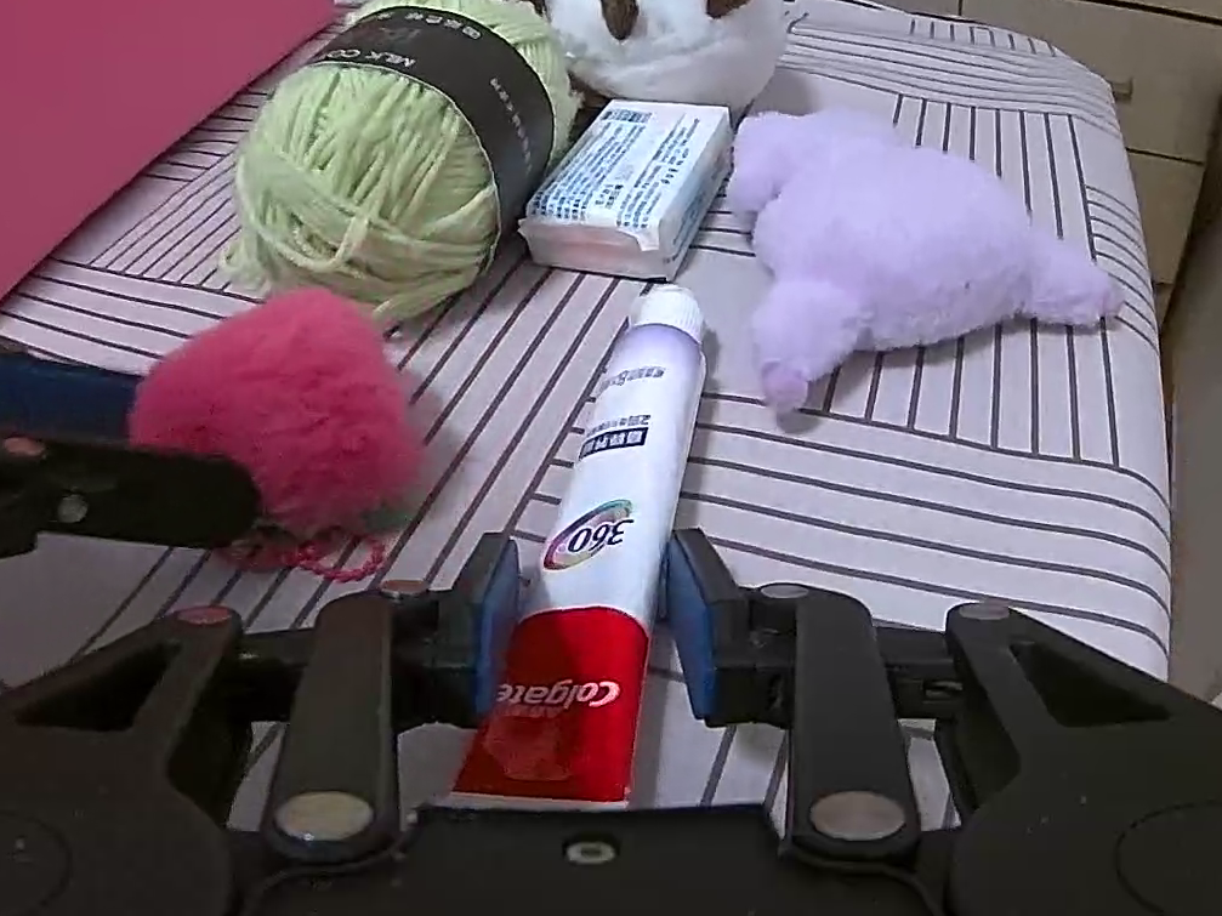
What's the z-distance of the small white packet from the camera (centimeters)? -> 24.1
width of the small white packet (centimeters)? -> 4.4
Checking: how far is the toothpaste tube near (556, 740) from the small white packet near (624, 204) (centimeters)? -> 15.5
the depth at the toothpaste tube near (556, 740) (centimeters)? -> 11.9
